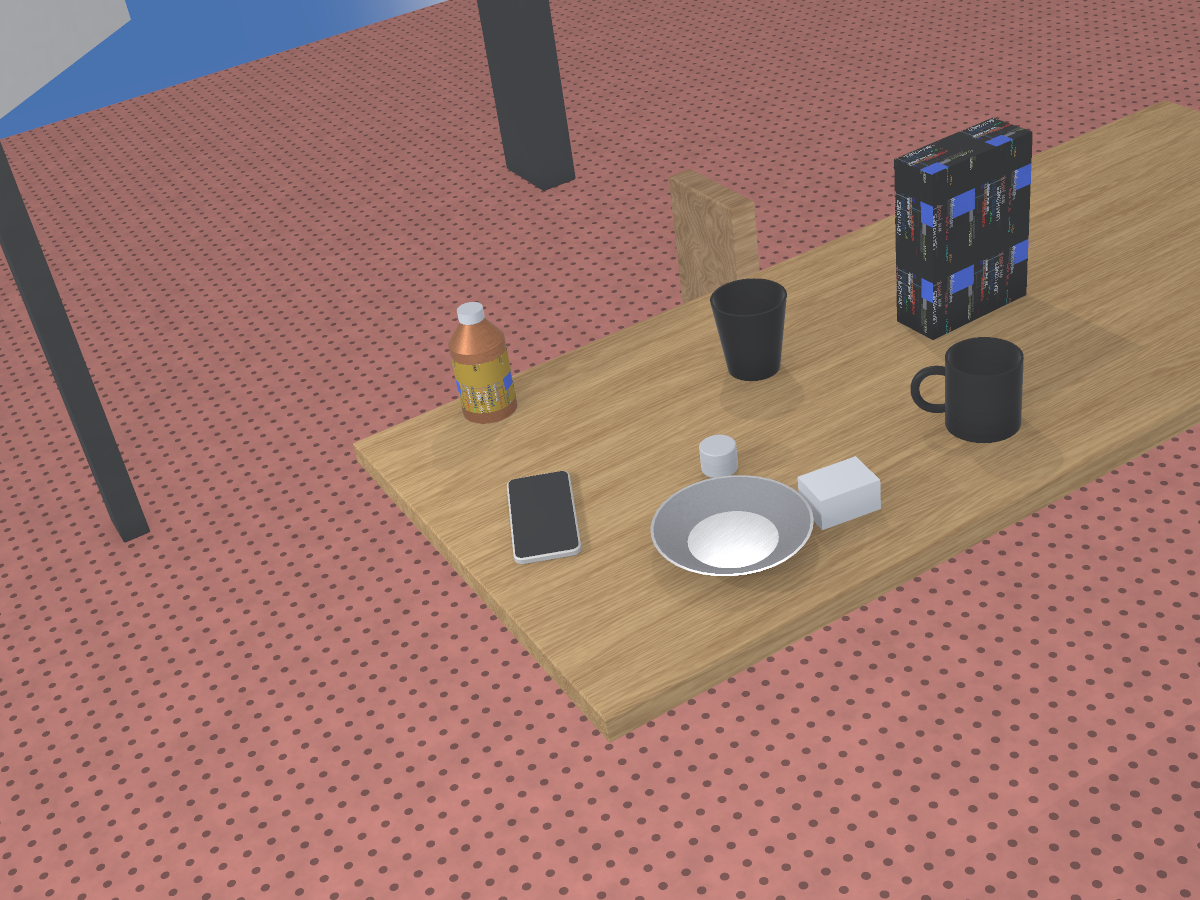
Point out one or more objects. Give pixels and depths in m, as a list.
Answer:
- phone [543,517]: 1.556 m
- cup [754,333]: 1.687 m

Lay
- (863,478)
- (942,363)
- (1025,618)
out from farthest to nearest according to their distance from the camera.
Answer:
(1025,618) > (942,363) > (863,478)

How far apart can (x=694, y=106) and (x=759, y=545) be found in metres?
3.633

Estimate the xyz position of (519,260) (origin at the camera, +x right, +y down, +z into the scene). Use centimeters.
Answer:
(-22.6, -53.2, 413.4)

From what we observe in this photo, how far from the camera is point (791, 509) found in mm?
1500

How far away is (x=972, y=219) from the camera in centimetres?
170.2

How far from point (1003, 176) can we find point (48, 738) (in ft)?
6.670

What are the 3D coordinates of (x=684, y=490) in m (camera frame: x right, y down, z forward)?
(0.088, 0.042, 1.537)

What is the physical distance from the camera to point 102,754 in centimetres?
271.2

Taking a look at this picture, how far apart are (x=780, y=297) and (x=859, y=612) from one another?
1.178m

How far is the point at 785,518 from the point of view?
1.498 m

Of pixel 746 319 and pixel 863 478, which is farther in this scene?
pixel 746 319

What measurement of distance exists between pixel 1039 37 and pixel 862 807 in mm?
3446

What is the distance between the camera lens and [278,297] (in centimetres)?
414.0

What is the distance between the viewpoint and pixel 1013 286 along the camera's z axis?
179.4 cm

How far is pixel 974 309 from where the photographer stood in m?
1.773

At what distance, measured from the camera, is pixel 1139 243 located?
1883 millimetres

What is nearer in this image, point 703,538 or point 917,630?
point 703,538
